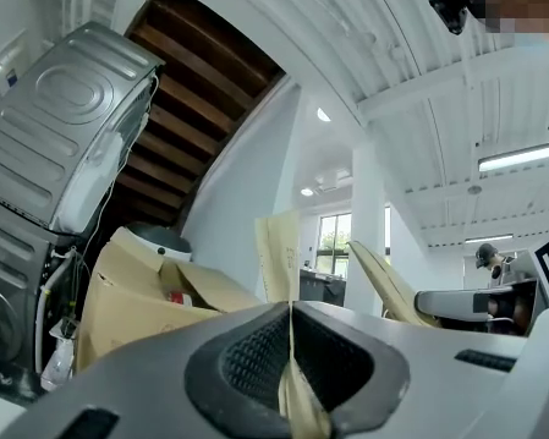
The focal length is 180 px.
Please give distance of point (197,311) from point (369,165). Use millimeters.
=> Estimated: 1683 mm.
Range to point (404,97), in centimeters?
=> It's roughly 112.7 cm from the lens.
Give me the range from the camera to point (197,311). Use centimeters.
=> Roughly 40.1 cm.
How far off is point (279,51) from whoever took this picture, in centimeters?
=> Depth: 100.9 cm.
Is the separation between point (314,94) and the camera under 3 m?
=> yes
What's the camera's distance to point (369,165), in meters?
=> Close to 1.512 m.
